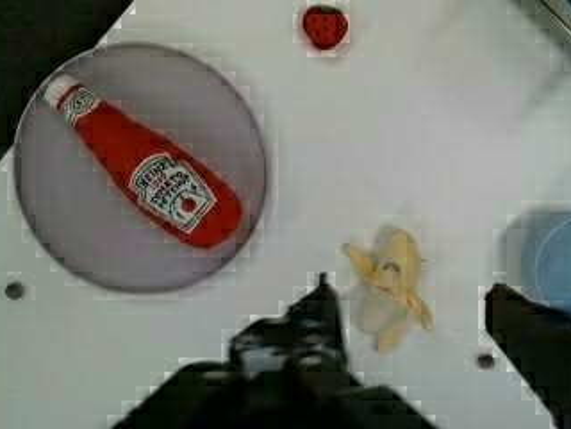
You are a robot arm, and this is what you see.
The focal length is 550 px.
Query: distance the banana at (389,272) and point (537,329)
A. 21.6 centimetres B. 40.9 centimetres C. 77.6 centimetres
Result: B
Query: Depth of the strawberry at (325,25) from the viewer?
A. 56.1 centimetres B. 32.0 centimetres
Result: A
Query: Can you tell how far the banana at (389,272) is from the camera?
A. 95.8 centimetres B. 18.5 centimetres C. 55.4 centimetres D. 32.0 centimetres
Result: C
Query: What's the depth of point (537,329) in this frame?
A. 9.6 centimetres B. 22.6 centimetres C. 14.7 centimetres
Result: C
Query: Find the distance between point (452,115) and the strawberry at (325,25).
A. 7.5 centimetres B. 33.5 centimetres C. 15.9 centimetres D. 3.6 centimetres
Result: C
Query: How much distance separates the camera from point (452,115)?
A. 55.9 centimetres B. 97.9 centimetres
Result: A
